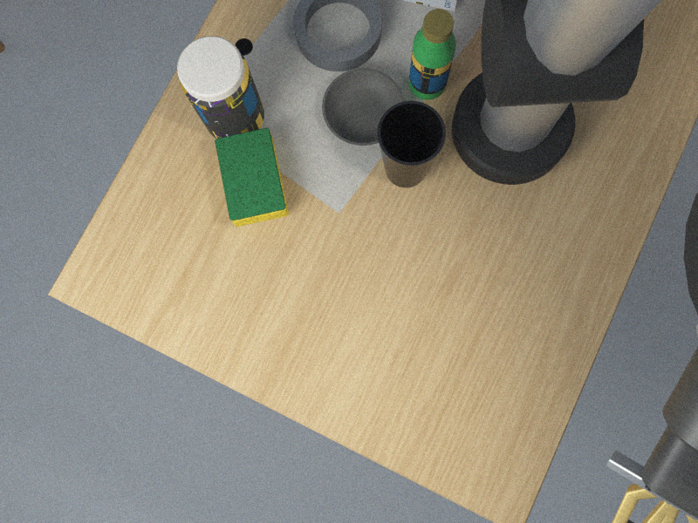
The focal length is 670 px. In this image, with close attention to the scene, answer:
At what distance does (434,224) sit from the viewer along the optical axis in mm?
749

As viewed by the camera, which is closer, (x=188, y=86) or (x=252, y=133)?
(x=188, y=86)

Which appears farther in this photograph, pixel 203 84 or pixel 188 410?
pixel 188 410

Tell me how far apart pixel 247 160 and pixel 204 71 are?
4.50 inches

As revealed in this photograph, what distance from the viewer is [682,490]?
0.425m

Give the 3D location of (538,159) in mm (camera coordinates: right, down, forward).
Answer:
(205, -110, 723)

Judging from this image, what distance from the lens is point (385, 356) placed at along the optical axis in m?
0.723

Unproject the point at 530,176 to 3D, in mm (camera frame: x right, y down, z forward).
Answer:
(196, -92, 726)

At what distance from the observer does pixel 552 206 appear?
0.749 meters

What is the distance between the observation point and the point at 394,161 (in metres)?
0.654

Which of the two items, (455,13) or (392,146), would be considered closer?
(392,146)

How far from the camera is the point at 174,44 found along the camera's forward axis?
5.345 ft

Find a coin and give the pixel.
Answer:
(244,46)

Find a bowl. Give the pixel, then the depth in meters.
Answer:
(359, 105), 0.774 meters

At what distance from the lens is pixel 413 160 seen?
2.493 ft

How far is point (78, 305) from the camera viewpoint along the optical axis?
745 millimetres

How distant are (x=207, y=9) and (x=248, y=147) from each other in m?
1.060

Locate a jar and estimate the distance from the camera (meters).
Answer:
(220, 86), 0.651 meters

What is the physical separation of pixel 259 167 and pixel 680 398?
478mm

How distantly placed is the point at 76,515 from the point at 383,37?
1.203m
